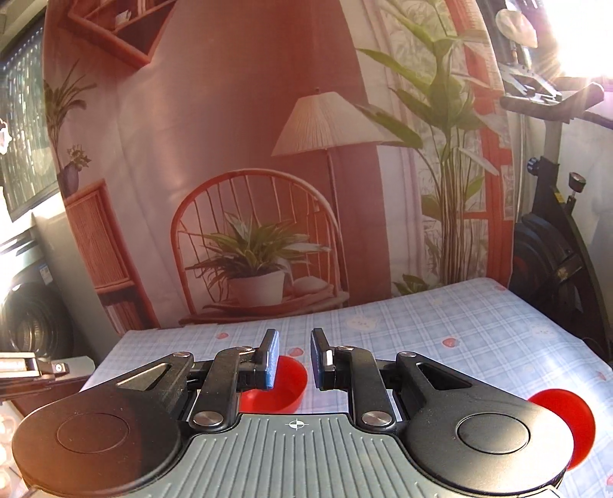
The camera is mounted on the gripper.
I'm trying to figure out if point x=227, y=359 or the red bowl @ x=286, y=387 is closer to the camera. Which? Answer in a sentence. The nearer one is point x=227, y=359.
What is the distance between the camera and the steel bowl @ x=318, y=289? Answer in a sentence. I can't find the steel bowl in this picture.
